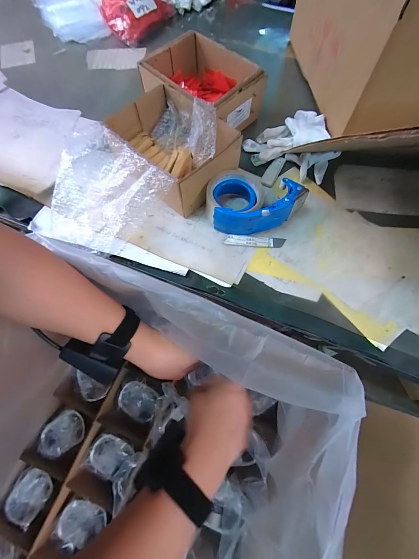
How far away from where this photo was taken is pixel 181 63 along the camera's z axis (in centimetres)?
51.2

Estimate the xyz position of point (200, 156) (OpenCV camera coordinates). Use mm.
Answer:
(-17, -221, 453)

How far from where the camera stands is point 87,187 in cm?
42.3

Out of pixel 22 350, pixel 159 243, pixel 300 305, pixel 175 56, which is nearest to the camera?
pixel 22 350

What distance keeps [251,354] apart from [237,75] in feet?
1.84

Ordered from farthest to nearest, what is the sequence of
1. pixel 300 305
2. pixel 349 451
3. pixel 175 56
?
pixel 175 56, pixel 300 305, pixel 349 451

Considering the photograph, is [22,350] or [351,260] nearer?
[22,350]

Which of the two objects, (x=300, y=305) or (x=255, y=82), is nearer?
(x=300, y=305)

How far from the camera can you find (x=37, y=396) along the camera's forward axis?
38.4cm

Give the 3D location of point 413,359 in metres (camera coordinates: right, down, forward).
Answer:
(0.293, 0.114, 0.361)

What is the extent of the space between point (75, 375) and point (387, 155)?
0.73 meters

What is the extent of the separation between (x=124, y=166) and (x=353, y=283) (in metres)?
0.41

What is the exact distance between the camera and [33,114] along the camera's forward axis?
21.91 inches

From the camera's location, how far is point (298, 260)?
422 millimetres

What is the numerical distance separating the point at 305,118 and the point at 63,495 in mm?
803

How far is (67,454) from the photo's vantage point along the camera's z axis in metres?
0.43

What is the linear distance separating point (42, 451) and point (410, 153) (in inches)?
34.19

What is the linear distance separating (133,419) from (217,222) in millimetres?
379

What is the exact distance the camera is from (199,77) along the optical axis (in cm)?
51.5

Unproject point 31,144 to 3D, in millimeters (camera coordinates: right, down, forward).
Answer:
(-376, -284, 532)

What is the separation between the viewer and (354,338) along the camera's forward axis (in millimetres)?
372

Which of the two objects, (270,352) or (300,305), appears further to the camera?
(300,305)

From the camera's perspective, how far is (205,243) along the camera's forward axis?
0.43 m
